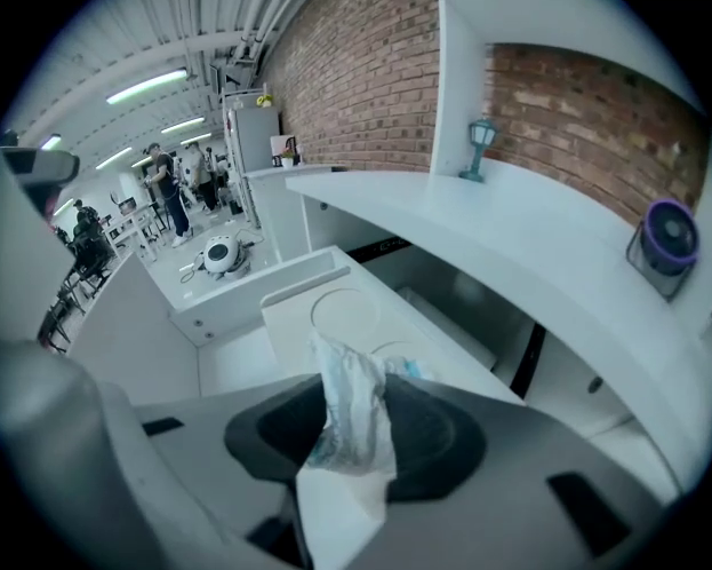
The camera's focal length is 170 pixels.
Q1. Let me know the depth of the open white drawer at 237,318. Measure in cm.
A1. The depth is 25 cm.

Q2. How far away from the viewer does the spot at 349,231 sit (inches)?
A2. 13 in, roughly.

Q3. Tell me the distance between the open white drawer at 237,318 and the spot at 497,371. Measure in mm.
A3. My estimate is 648 mm.

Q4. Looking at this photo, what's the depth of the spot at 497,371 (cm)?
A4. Roughly 38 cm from the viewpoint.

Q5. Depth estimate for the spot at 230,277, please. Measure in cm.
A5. Maybe 129 cm.

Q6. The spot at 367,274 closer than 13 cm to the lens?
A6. No

